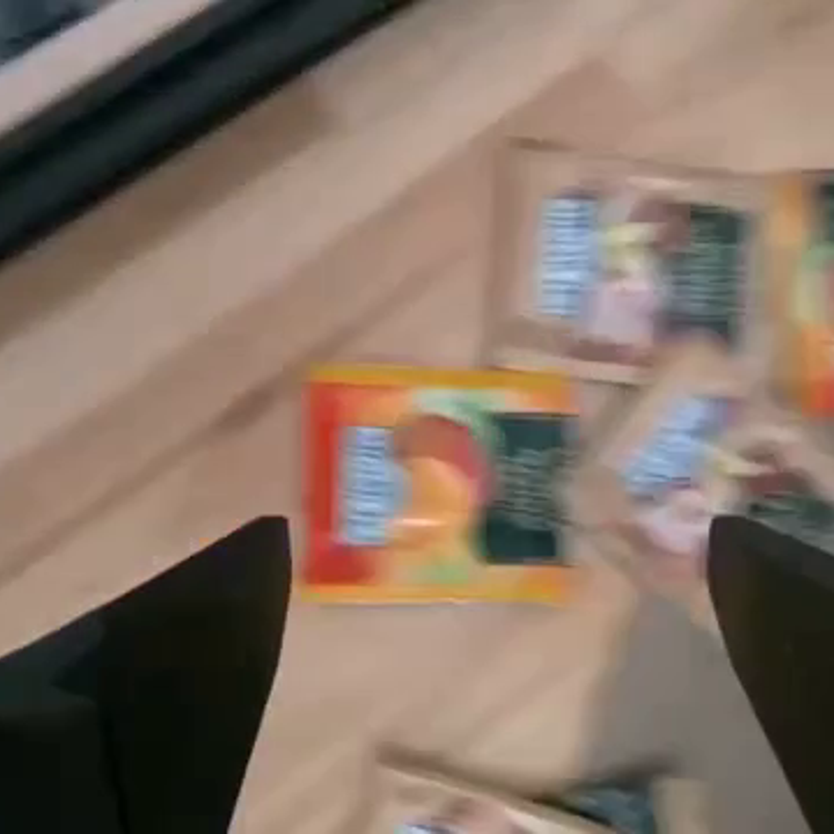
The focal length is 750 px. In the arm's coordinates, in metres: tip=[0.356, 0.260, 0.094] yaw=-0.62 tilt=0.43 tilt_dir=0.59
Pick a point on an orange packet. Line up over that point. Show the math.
Orange packet: pixel (436, 483)
Spot straight below the gripper: (419, 512)
Gap right in the picture ≈ 0.006 m
Gap up in the picture ≈ 0.008 m
Picture right, in the arm's axes = (cos(yaw), sin(yaw)) = (cos(-0.62), sin(-0.62)) = (0.814, -0.581)
Picture up, in the arm's axes = (-sin(yaw), cos(yaw)) = (0.581, 0.814)
Move = gap right * picture right + gap up * picture up = 0.006 * (0.814, -0.581) + 0.008 * (0.581, 0.814) = (0.010, 0.003) m
Target = tip + move = (0.356, 0.260) + (0.010, 0.003) = (0.366, 0.263) m
Distance to move = sqrt(0.010^2 + 0.003^2) = 0.010 m
Lined up before the move (within 0.02 m)? 0.010 < 0.02, so yes
